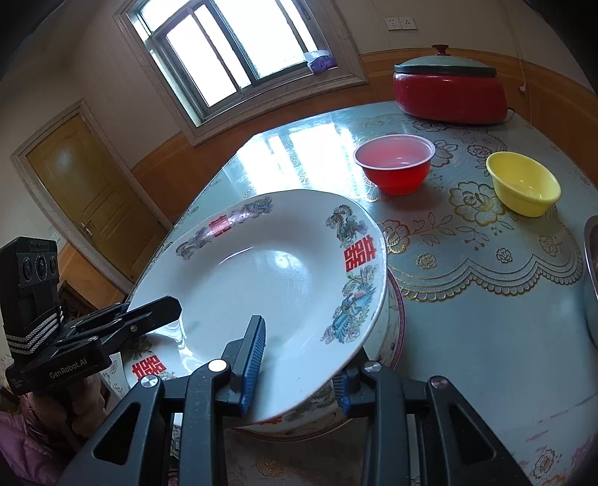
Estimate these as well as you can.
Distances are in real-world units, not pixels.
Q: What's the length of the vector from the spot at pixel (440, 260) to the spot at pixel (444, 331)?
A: 0.076m.
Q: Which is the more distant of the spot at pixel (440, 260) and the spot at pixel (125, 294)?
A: The spot at pixel (125, 294).
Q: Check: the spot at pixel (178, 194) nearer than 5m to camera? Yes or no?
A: Yes.
